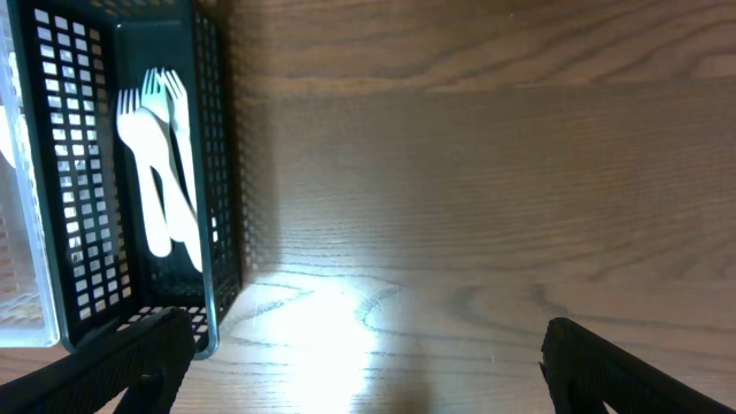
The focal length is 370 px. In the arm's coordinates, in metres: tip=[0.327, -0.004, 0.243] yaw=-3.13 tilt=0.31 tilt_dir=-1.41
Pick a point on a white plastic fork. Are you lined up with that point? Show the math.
White plastic fork: pixel (129, 97)
Going straight down, the gripper lands at: (378, 208)
Error right in the picture ≈ -0.227 m
Error up in the picture ≈ 0.101 m
Picture right, in the arm's axes = (cos(yaw), sin(yaw)) = (cos(-3.13), sin(-3.13)) = (-1.000, -0.012)
Picture up, in the arm's axes = (-sin(yaw), cos(yaw)) = (0.012, -1.000)
Move = error right · picture right + error up · picture up = -0.227 · (-1.000, -0.012) + 0.101 · (0.012, -1.000) = (0.228, -0.098) m
Goal = tip + move = (0.327, -0.004) + (0.228, -0.098) = (0.555, -0.102) m
Length of the move = √(0.228² + (-0.098)²) = 0.248 m
Lined up (within 0.02 m)? 0.248 ≥ 0.02, so no
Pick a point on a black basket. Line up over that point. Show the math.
Black basket: pixel (90, 41)
Going straight down, the gripper lands at: (378, 208)
Error right in the picture ≈ -0.244 m
Error up in the picture ≈ 0.143 m
Picture right, in the arm's axes = (cos(yaw), sin(yaw)) = (cos(-3.13), sin(-3.13)) = (-1.000, -0.012)
Picture up, in the arm's axes = (-sin(yaw), cos(yaw)) = (0.012, -1.000)
Move = error right · picture right + error up · picture up = -0.244 · (-1.000, -0.012) + 0.143 · (0.012, -1.000) = (0.246, -0.140) m
Goal = tip + move = (0.327, -0.004) + (0.246, -0.140) = (0.573, -0.144) m
Length of the move = √(0.246² + (-0.140)²) = 0.283 m
Lined up to begin with (within 0.02 m)? 0.283 ≥ 0.02, so no
